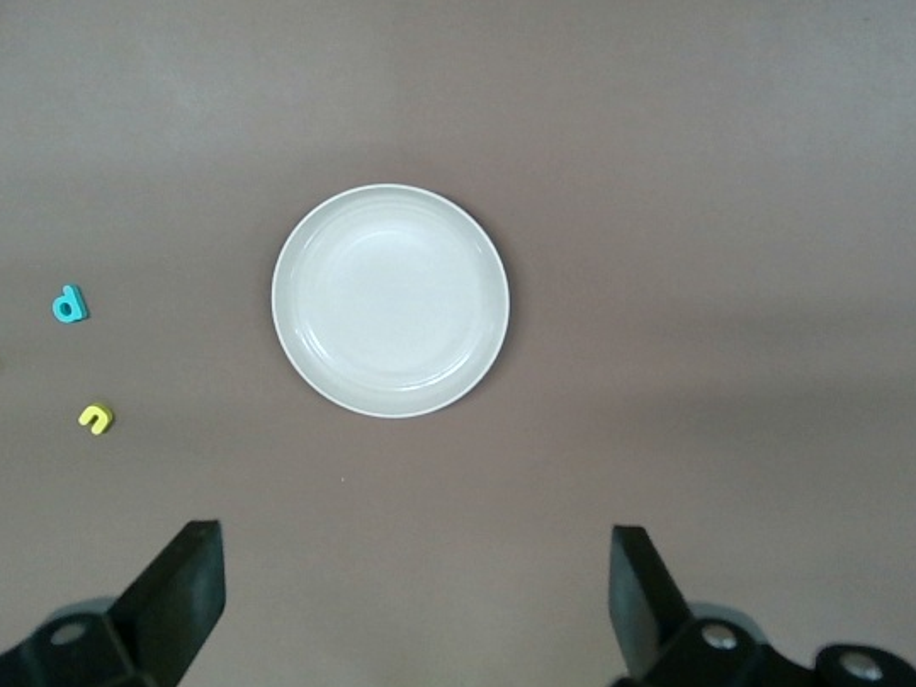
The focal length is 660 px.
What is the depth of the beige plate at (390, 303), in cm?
55.5
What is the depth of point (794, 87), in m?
0.52
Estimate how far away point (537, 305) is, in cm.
56.6
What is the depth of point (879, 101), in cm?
52.3
